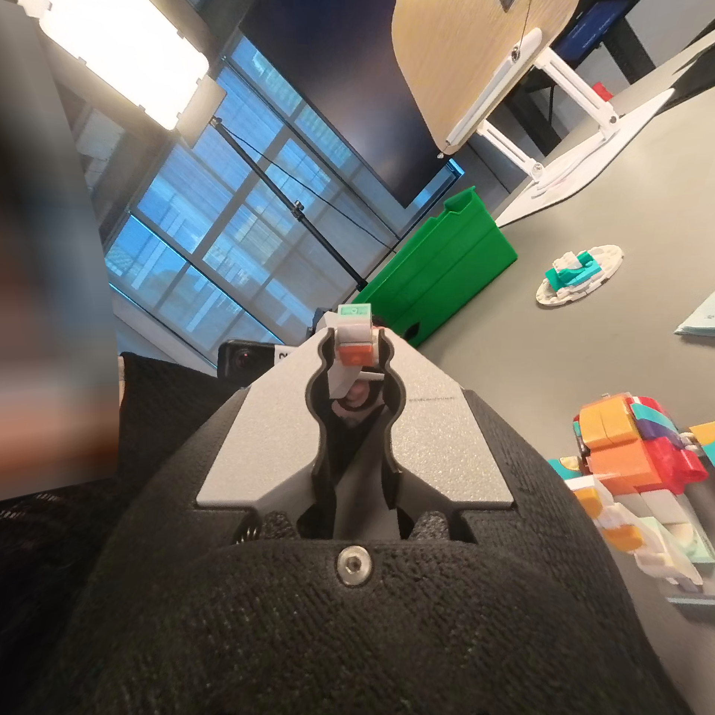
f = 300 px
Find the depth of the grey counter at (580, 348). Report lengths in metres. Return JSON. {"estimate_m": 0.193}
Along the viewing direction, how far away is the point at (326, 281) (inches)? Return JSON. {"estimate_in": 116.1}
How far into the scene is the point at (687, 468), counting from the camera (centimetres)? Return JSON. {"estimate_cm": 10.0}
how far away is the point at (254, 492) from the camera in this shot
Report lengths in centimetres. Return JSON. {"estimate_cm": 6.6}
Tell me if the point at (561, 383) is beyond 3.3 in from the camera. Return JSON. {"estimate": true}
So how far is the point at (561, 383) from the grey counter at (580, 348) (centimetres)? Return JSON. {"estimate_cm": 3.0}
